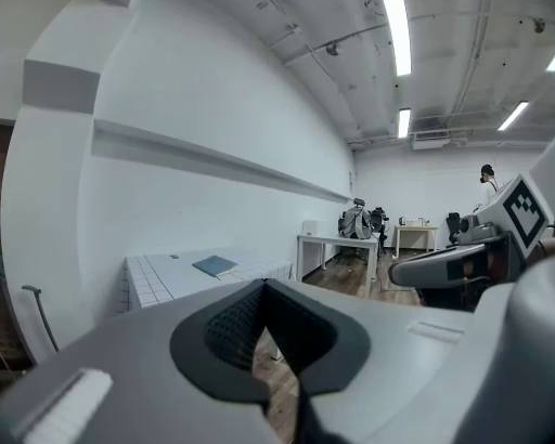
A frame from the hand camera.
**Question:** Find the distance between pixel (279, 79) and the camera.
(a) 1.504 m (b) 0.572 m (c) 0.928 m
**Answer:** (a) 1.504 m

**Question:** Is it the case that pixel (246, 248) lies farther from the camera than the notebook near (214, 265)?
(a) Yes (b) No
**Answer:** (a) Yes

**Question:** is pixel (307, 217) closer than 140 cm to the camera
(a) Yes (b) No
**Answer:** (b) No

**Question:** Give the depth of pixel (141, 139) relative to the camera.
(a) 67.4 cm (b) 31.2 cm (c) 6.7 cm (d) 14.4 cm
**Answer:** (a) 67.4 cm

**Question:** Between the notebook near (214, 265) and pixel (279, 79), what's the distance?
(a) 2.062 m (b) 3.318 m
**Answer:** (a) 2.062 m

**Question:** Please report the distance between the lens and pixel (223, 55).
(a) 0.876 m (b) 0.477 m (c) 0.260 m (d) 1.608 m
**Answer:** (a) 0.876 m

